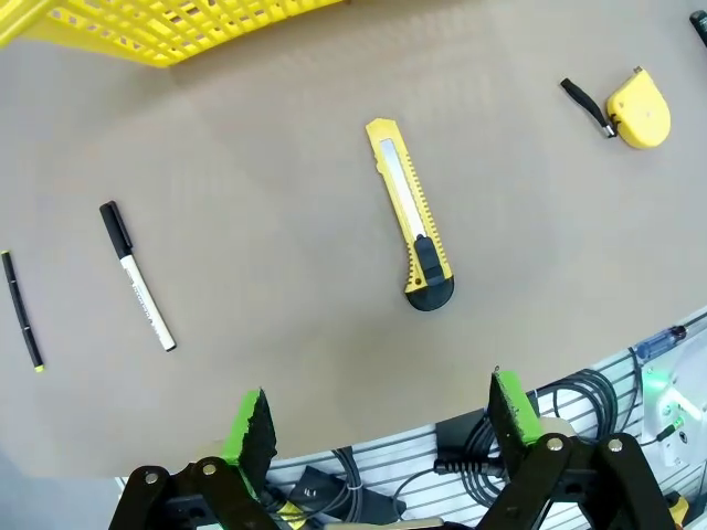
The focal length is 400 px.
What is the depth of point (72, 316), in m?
0.319
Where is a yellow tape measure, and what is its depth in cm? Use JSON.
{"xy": [639, 106], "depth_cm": 24.9}
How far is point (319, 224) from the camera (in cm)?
29.7
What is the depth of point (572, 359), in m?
0.303
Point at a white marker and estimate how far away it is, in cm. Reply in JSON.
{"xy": [137, 290], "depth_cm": 30.8}
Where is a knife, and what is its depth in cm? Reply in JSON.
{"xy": [411, 221], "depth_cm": 28.8}
